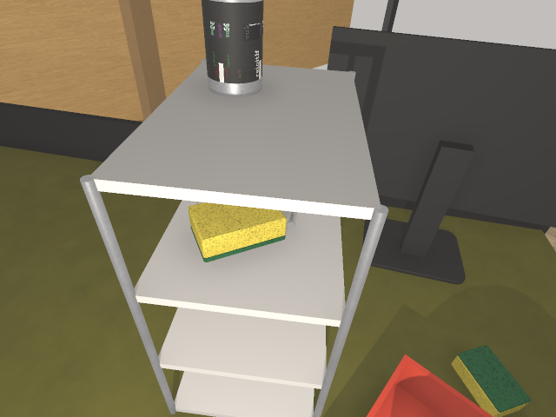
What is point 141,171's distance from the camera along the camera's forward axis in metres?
0.249

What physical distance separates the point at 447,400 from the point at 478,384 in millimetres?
81

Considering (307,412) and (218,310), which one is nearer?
(218,310)

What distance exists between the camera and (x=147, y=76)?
2.577 m

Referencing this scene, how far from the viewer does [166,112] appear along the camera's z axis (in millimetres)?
331

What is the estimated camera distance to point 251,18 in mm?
328

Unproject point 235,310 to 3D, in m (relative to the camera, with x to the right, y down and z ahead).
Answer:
(-0.040, 0.097, 0.321)

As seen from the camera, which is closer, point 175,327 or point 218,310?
point 218,310

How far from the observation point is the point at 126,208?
0.852 m

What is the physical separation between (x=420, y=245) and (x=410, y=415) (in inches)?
13.67

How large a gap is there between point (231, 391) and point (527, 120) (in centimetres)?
65.0

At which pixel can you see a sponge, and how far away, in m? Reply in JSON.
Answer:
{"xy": [234, 228], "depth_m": 0.355}

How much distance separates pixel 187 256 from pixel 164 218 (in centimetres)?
50.1

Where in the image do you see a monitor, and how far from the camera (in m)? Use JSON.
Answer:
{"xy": [452, 136], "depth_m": 0.608}

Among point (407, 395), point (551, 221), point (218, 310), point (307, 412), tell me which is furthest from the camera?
point (551, 221)

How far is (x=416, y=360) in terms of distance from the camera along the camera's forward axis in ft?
1.900

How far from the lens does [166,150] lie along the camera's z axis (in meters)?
0.274

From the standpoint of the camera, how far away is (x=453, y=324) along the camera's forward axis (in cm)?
63.8

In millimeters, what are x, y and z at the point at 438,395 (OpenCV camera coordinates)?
(233, 272, 488)
